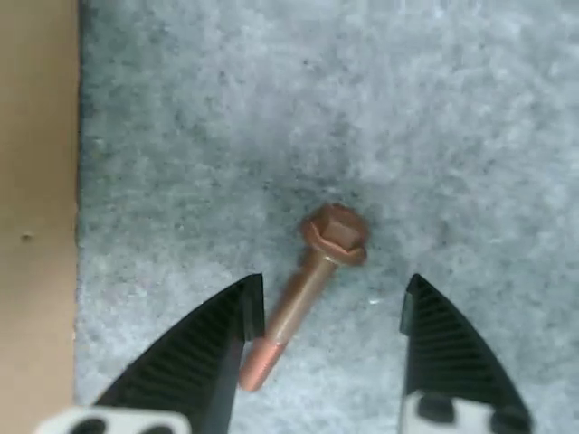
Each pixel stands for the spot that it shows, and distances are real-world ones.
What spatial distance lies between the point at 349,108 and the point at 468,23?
3.5 centimetres

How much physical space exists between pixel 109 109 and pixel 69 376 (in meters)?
0.10

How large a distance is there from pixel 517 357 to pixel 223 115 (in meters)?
0.12

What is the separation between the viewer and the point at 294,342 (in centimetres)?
14.1

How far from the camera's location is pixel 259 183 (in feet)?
0.40

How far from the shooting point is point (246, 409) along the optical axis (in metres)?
0.15

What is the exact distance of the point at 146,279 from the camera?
141 millimetres

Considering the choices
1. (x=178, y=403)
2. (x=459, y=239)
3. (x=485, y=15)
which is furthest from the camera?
(x=459, y=239)

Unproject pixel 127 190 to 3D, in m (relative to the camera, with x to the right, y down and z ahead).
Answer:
(-0.051, -0.009, 0.130)

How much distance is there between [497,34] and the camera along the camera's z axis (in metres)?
0.10

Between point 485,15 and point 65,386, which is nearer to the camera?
point 485,15

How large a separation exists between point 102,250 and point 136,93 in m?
0.06

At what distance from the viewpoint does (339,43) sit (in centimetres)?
10.7

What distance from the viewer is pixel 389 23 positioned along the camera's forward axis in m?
0.10

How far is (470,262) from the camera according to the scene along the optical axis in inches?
4.86

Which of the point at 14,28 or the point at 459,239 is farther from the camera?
the point at 459,239

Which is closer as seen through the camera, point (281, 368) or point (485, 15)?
point (485, 15)

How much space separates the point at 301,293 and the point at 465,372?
52mm

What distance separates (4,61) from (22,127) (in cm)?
1.6

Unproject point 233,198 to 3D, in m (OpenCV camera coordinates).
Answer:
(-0.017, -0.006, 0.126)

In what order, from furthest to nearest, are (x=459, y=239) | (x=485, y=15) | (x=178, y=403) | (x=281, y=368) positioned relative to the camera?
(x=281, y=368), (x=459, y=239), (x=485, y=15), (x=178, y=403)

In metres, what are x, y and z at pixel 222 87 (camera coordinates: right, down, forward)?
(-0.019, -0.037, 0.115)

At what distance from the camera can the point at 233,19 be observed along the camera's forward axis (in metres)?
0.11
